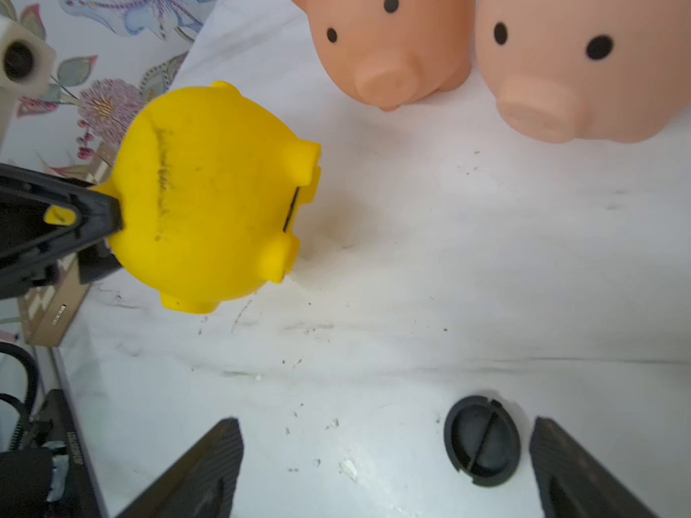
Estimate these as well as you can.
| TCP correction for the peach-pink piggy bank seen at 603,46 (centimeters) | 7.2 right, 9.5 up |
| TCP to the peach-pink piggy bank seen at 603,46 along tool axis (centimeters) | 6.4 |
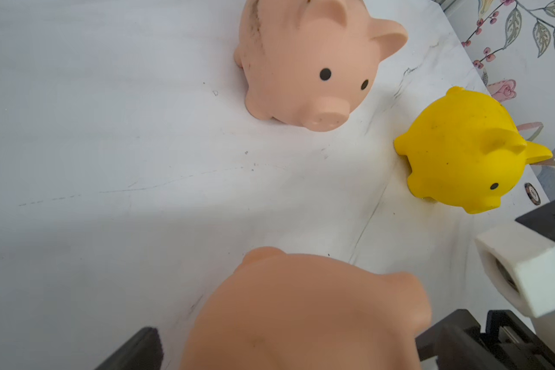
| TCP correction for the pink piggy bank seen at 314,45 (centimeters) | 0.8 right, 7.8 up |
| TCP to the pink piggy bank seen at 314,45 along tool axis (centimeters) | 13.0 |
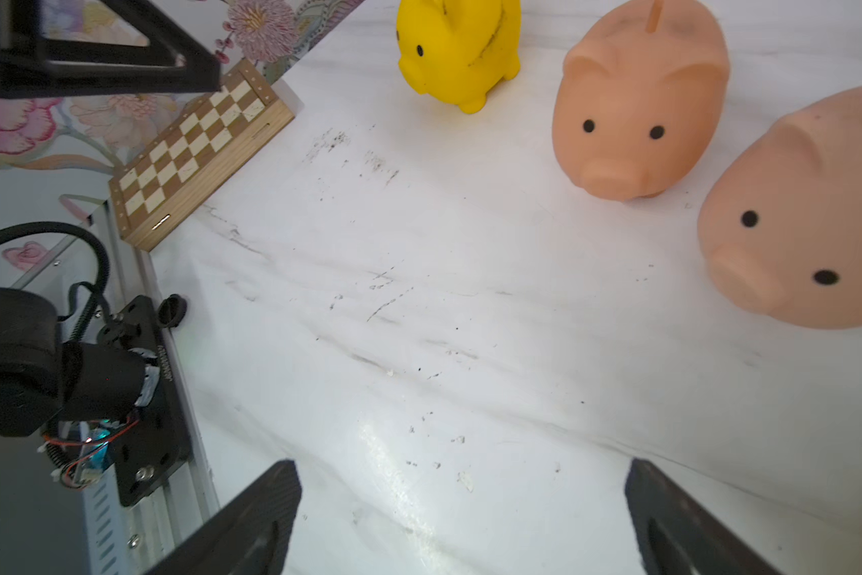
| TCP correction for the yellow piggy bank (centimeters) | 0.5 left, 13.5 up |
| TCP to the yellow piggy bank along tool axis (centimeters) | 25.5 |
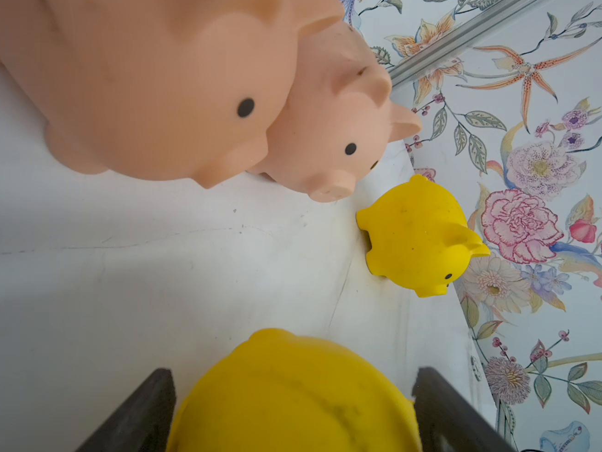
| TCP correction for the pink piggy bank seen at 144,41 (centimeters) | 4.0 left, 8.9 up |
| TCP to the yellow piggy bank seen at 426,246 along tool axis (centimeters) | 18.9 |
